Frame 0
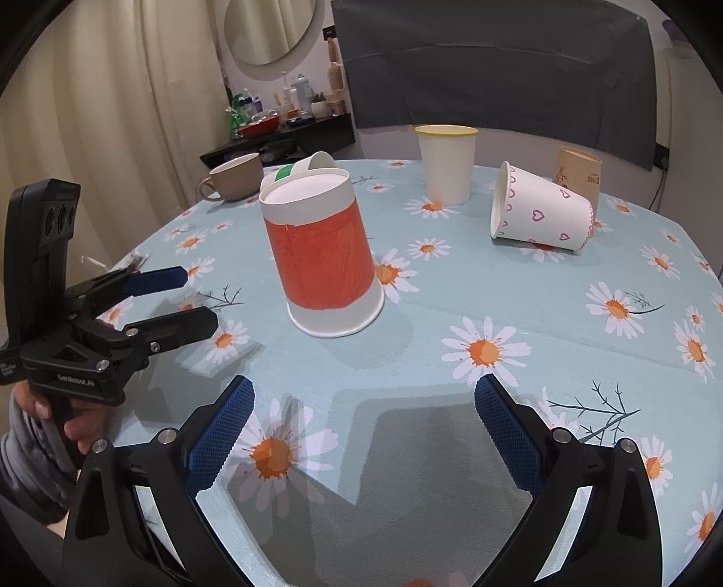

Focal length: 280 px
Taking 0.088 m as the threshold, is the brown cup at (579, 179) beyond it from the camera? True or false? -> True.
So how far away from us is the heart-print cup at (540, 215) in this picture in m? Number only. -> 0.185
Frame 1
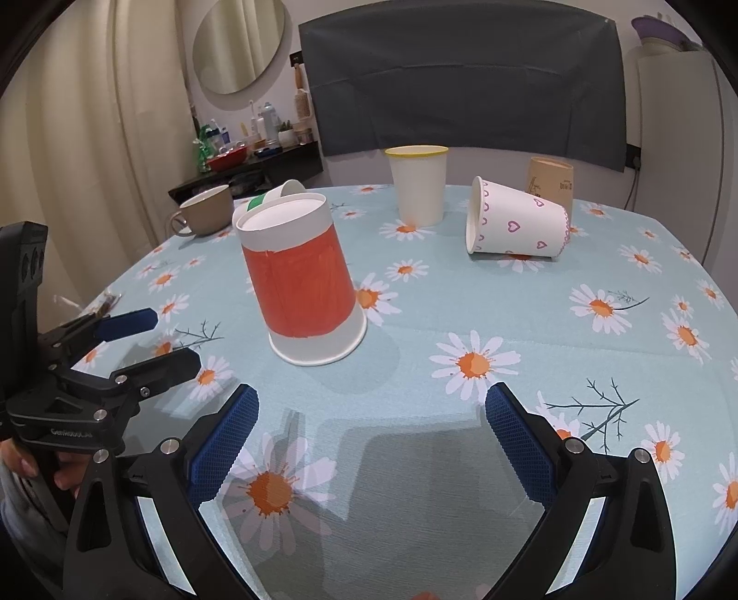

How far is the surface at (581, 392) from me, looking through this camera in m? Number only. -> 0.126
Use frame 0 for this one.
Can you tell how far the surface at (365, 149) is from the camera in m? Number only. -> 1.009
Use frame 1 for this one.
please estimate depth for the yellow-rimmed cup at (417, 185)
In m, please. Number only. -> 0.285
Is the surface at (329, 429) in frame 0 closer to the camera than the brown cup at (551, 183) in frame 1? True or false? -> True.
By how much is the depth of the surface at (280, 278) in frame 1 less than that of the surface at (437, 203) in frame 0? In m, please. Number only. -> 0.163
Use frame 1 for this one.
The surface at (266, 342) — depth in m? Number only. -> 0.198
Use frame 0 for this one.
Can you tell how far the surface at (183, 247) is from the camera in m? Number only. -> 0.343
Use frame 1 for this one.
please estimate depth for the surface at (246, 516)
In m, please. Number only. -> 0.100
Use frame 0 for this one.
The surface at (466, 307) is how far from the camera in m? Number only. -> 0.180
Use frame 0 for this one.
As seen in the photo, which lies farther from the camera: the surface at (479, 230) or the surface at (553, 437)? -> surface at (479, 230)
